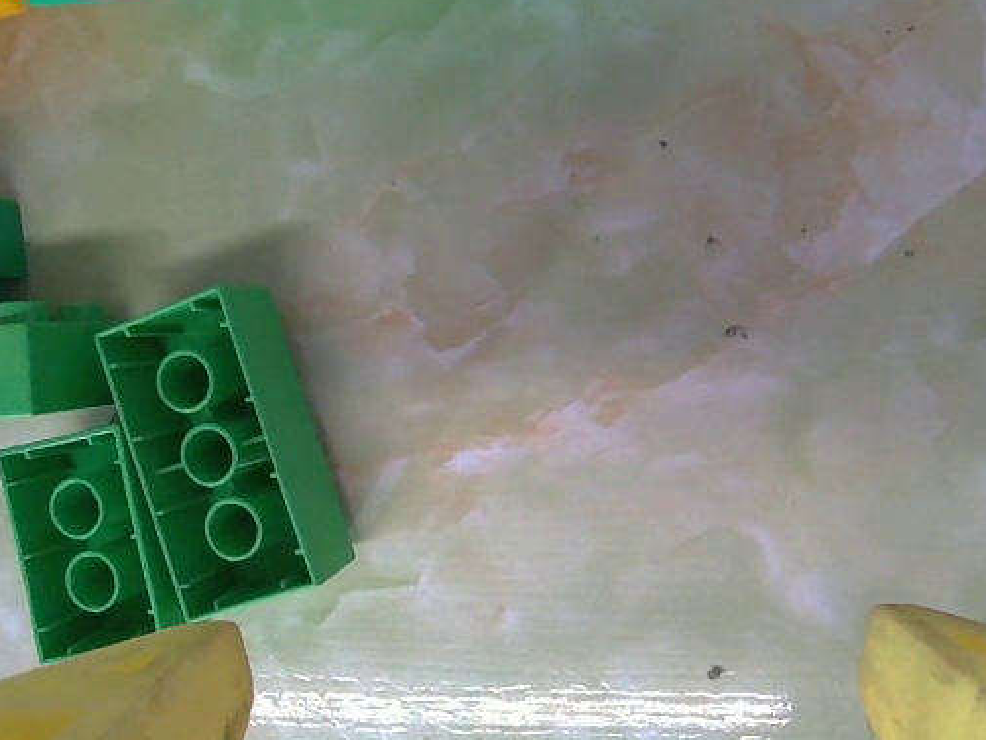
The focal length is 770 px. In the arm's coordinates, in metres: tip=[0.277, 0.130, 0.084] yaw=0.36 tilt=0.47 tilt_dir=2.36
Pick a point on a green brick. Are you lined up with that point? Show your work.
Green brick: pixel (225, 447)
Spot straight below the gripper: (620, 518)
Error right in the picture ≈ -0.082 m
Error up in the picture ≈ 0.017 m
Picture right, in the arm's axes = (cos(yaw), sin(yaw)) = (cos(0.36), sin(0.36)) = (0.936, 0.352)
Picture up, in the arm's axes = (-sin(yaw), cos(yaw)) = (-0.352, 0.936)
Move = error right × picture right + error up × picture up = -0.082 × (0.936, 0.352) + 0.017 × (-0.352, 0.936) = (-0.083, -0.013) m
New position = tip + move = (0.277, 0.130) + (-0.083, -0.013) = (0.194, 0.117) m
Length of the move = √((-0.083)² + (-0.013)²) = 0.084 m
Lined up (within 0.02 m)? 0.084 ≥ 0.02, so no
